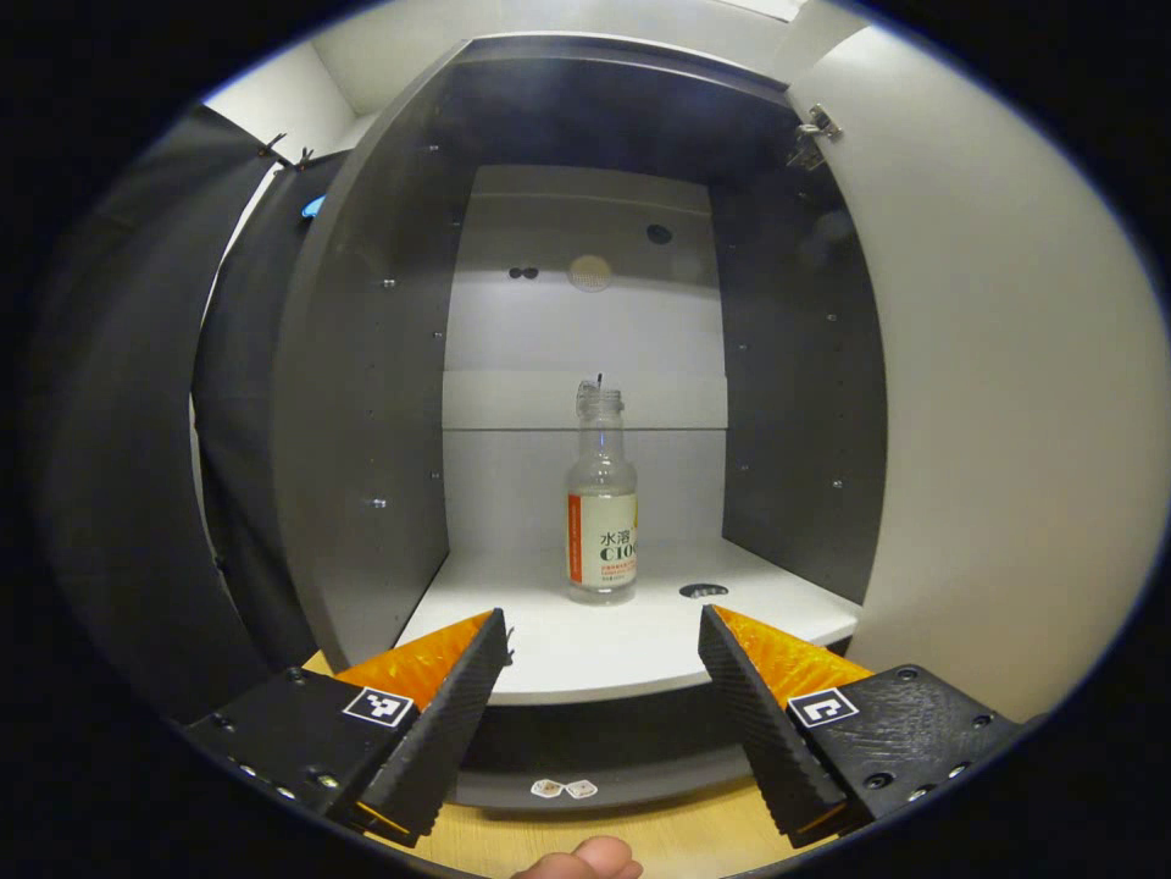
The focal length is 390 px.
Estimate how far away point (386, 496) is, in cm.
23.1
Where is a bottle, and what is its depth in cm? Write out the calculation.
Pixel: (599, 480)
Edge pixels: (566, 488), (636, 488)
Size in the image = 636 - 566 = 70 px
Actual size ≈ 5.3 cm
Depth = focal length * actual size / size in the image = 390 * 5.3 / 70 = 29.5 cm
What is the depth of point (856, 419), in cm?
25.7
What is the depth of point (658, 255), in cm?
45.2
